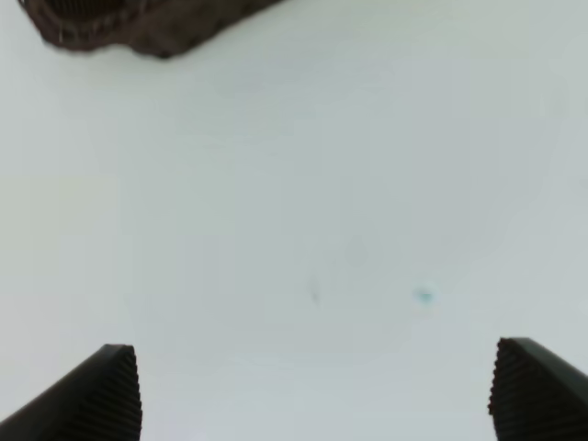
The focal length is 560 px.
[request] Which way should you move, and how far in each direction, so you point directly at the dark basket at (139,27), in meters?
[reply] That's 0.091m to the left and 0.055m up.
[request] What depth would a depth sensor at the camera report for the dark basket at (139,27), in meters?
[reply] Somewhere near 0.312m.
